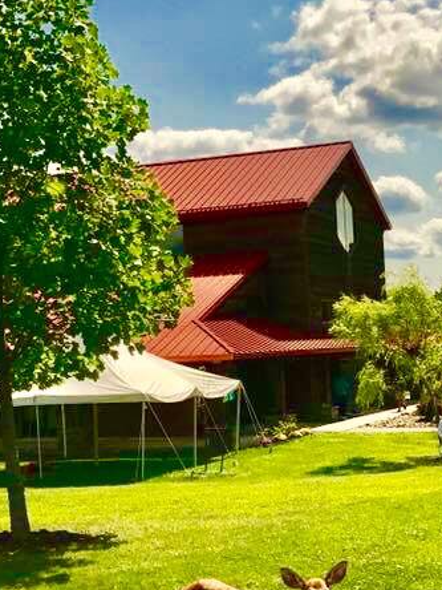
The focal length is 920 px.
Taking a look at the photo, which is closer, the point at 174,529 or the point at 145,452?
the point at 174,529

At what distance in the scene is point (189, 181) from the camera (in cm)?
4494

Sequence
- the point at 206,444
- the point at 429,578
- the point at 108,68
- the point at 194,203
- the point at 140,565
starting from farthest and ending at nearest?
1. the point at 194,203
2. the point at 206,444
3. the point at 108,68
4. the point at 140,565
5. the point at 429,578

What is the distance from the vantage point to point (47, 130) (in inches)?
572

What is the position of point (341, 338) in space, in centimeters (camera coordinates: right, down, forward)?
(462, 165, 3499)

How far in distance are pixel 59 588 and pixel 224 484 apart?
34.9ft

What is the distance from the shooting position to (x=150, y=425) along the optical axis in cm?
3278

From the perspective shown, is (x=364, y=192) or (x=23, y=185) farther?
(x=364, y=192)

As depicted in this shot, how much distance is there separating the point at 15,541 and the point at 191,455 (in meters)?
15.1

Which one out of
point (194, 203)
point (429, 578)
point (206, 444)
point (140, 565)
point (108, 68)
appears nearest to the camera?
point (429, 578)

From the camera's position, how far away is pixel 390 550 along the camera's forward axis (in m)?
11.7

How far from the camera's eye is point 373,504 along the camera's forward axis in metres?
15.1

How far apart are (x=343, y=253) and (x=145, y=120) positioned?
98.0ft

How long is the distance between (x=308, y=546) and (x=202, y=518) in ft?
13.3

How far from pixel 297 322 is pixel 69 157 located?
85.0ft

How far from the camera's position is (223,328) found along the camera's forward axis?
3456cm

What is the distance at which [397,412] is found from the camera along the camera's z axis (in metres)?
39.4

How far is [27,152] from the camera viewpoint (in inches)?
581

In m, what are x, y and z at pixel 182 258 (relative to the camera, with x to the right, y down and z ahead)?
(-0.69, -0.67, 16.97)

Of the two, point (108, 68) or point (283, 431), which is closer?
point (108, 68)

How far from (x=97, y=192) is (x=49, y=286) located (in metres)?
1.75

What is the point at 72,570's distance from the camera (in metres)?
12.9

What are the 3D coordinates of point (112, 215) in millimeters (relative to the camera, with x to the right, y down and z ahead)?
(-1757, -1282, 15127)
